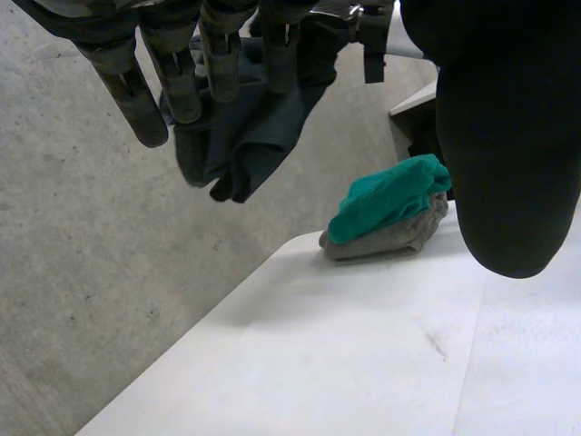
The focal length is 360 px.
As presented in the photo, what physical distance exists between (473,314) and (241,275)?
56.1 centimetres

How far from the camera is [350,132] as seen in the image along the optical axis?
4.545 feet

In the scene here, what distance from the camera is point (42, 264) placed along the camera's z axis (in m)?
0.557

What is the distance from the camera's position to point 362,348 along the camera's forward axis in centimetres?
42.4

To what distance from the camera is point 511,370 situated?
311 millimetres

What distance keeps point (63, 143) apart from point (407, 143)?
157.6cm

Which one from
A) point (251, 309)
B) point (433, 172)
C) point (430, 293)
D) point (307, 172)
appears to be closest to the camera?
point (430, 293)

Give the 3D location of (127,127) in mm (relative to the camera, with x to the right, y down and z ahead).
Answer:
(-328, -187, 711)

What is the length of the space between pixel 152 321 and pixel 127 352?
0.068 meters

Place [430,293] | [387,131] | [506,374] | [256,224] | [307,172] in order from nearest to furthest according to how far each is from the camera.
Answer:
[506,374]
[430,293]
[256,224]
[307,172]
[387,131]

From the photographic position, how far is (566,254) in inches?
16.31

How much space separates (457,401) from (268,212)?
71.2 centimetres

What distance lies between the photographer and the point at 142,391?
0.571 meters

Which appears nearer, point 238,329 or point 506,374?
point 506,374

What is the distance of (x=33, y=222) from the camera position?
1.831 feet

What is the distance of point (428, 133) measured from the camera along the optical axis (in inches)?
71.51

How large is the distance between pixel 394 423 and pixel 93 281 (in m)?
0.528

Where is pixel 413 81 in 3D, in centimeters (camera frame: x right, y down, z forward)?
(71.3, -81.7, 207.1)

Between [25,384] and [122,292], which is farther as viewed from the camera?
[122,292]

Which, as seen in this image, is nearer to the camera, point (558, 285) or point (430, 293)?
point (558, 285)

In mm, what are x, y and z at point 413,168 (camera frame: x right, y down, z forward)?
(188, -81, 546)

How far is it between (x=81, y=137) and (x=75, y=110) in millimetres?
50

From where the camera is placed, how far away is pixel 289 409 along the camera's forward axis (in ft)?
1.260
